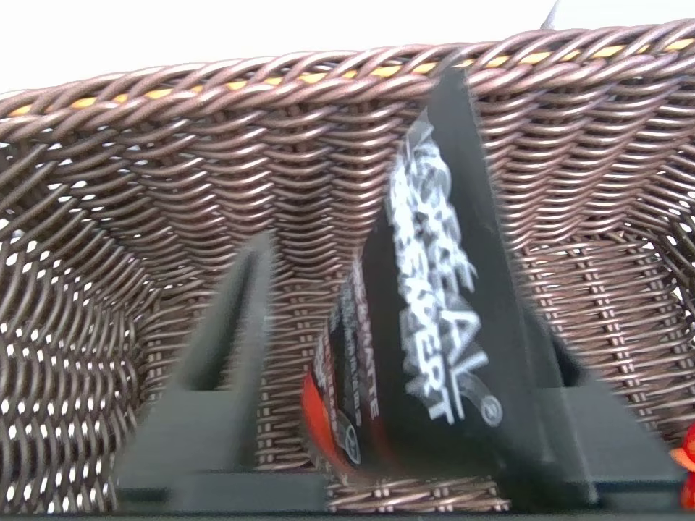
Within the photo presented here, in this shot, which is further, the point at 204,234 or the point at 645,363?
the point at 645,363

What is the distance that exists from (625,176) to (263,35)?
8.13 inches

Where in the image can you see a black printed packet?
[438, 312]

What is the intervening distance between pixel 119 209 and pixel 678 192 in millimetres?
214

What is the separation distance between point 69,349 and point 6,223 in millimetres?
47

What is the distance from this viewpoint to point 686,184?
0.621ft

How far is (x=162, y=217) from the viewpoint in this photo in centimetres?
16.2

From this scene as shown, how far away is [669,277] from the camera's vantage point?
8.30 inches

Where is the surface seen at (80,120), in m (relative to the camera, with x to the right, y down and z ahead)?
(-0.072, -0.038, 0.121)

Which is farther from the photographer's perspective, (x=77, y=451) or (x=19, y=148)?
(x=77, y=451)

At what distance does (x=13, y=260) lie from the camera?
136 millimetres

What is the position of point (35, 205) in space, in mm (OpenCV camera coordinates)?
(-95, -17, 136)

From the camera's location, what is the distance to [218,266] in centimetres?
19.4

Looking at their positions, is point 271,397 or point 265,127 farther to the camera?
point 271,397

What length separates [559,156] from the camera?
0.550 ft

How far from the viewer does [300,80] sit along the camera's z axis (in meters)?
0.12

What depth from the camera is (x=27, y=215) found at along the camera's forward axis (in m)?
0.14

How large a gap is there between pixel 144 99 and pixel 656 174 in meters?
0.19
